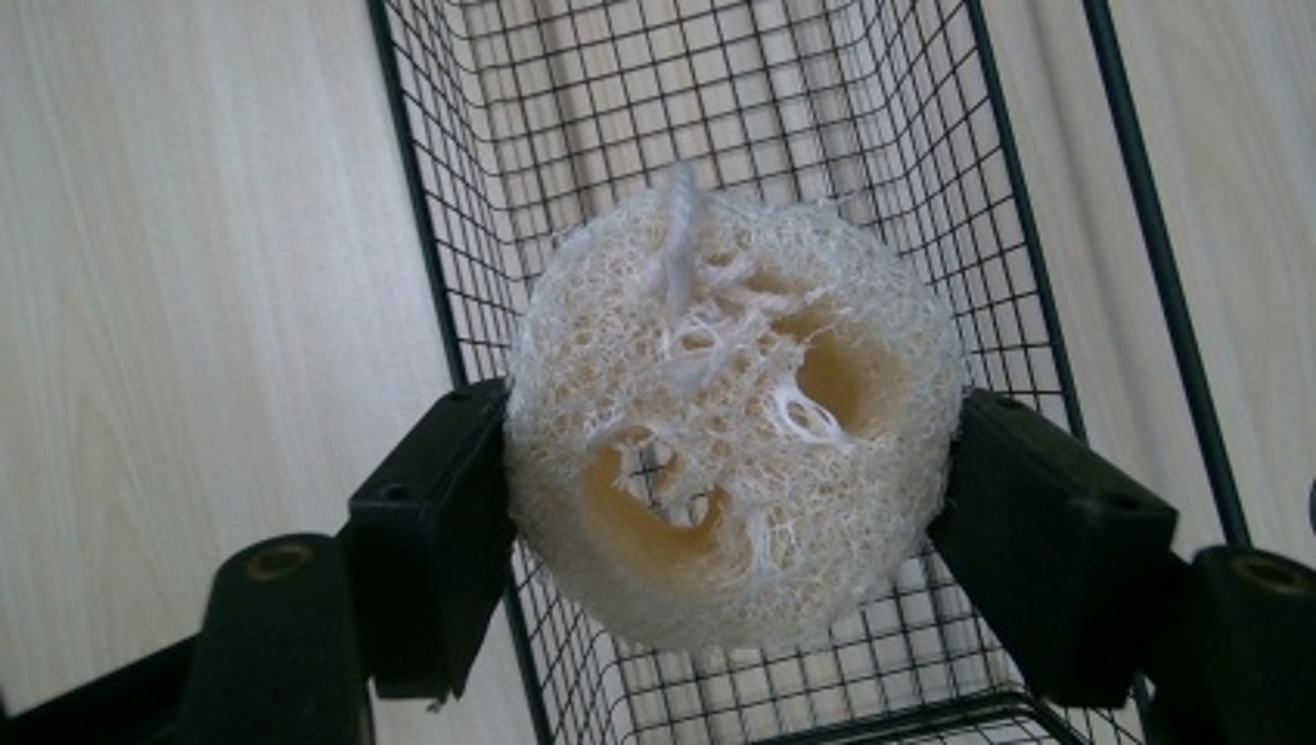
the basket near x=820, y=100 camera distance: 9.5 inches
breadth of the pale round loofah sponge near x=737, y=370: 2.0 inches
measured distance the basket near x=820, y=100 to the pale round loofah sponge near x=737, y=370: 8.1 inches
